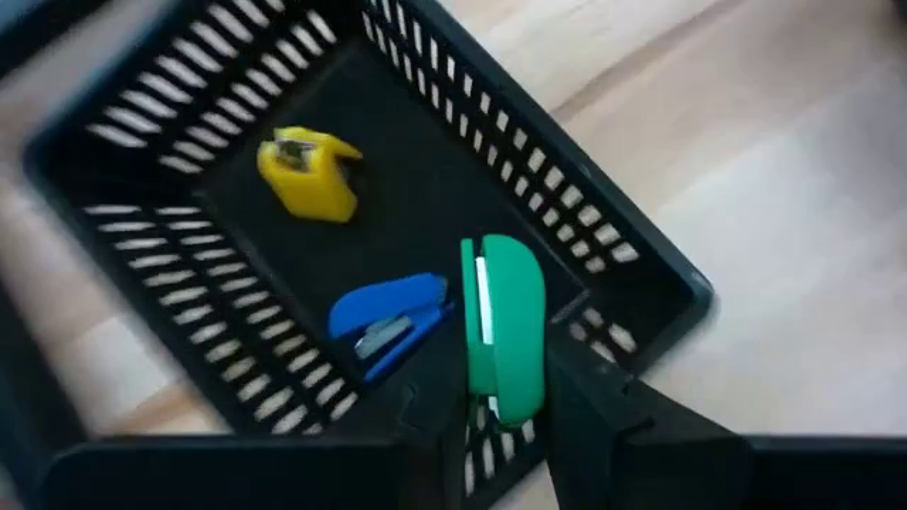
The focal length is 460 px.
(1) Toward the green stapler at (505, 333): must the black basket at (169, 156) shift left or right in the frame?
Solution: right
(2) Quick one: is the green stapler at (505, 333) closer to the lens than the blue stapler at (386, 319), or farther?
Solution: closer
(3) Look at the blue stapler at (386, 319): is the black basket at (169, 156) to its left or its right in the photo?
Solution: left
